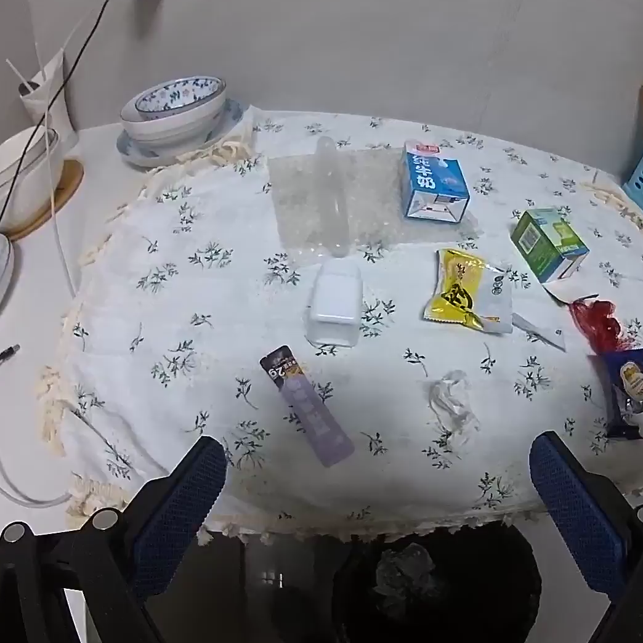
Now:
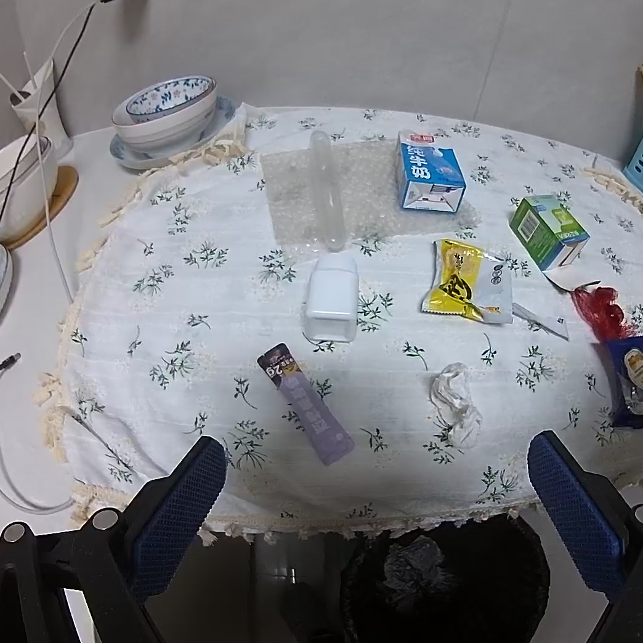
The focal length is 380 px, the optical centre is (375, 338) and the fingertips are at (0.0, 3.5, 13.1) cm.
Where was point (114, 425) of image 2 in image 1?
[114, 421]
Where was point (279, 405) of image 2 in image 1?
[281, 406]
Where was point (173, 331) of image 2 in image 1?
[176, 330]
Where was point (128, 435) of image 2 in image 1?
[127, 432]
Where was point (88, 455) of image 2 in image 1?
[86, 450]
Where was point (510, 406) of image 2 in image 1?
[508, 415]
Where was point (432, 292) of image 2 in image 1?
[433, 300]
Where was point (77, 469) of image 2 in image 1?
[75, 464]
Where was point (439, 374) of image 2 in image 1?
[439, 380]
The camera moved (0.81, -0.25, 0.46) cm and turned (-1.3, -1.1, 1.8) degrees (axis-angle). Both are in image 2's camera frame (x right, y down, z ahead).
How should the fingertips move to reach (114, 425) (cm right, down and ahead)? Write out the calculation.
Match in image 1: (114, 421)
Lens distortion: too large to triangulate
Depth ≈ 24.6 cm
Right of the camera ≈ -20.9 cm
Down from the camera ≈ 7.0 cm
Offset = (right, down, depth) - fingertips = (-20.9, 7.0, 24.6) - (0.0, 3.5, 13.1) = (-20.9, 3.5, 11.5) cm
Would the fingertips close on that exact spot? no
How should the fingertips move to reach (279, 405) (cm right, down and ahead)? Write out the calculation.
Match in image 1: (281, 406)
Lens distortion: small
Without the rotation = (281, 406) rotated by (1.3, 1.1, -1.8) degrees = (291, 400)
Disparity in x = 291 - 279 = 12 px
Pixels from centre = 291 - 375 = -84 px
Depth = (focal length · move right - pixels from centre · move ahead) / disparity = (380 · 0.81 - (-84) · 0.46) / 12 = (307.8 - (-38.64)) / 12 = 346.44 / 12 = 28.9 cm
Right of the camera ≈ -7.6 cm
Down from the camera ≈ 5.3 cm
Offset = (right, down, depth) - fingertips = (-7.6, 5.3, 28.9) - (0.0, 3.5, 13.1) = (-7.6, 1.8, 15.8) cm
Would the fingertips close on that exact spot? no
